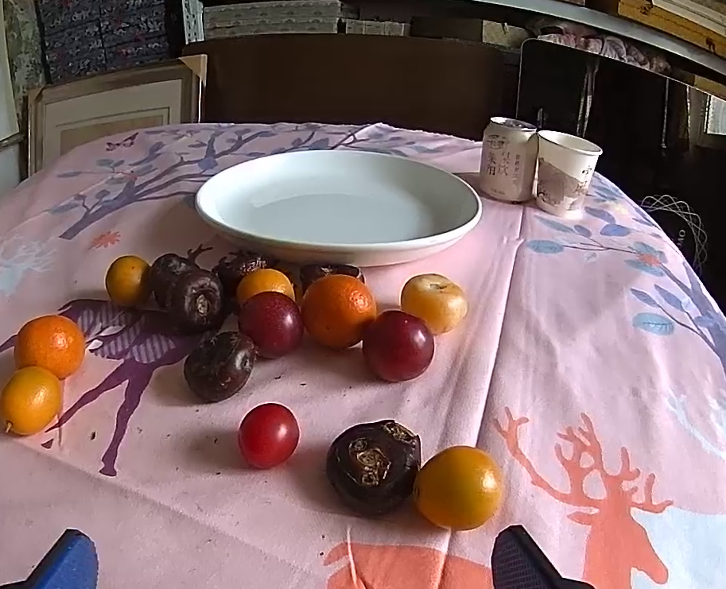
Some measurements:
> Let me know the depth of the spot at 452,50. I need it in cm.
118.9 centimetres
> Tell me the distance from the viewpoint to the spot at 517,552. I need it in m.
0.093 metres
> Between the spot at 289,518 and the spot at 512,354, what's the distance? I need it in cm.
17.9 centimetres
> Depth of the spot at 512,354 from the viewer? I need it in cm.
30.4 centimetres
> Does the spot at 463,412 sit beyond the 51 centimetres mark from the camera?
No
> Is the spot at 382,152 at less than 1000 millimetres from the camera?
Yes
